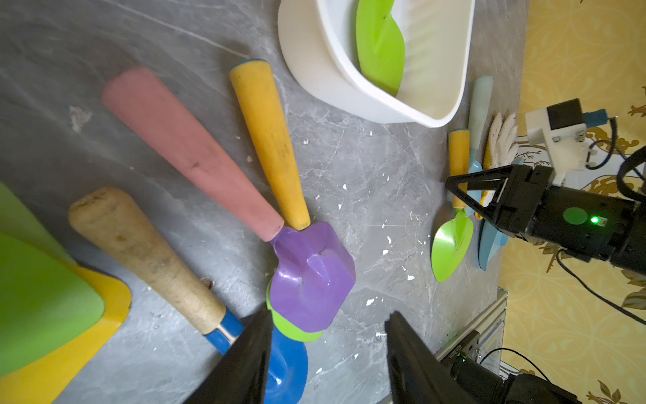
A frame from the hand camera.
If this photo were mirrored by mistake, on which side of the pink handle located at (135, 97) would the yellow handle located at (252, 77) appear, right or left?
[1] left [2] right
1
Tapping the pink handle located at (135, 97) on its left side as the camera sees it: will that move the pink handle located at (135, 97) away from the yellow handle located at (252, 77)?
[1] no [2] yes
1
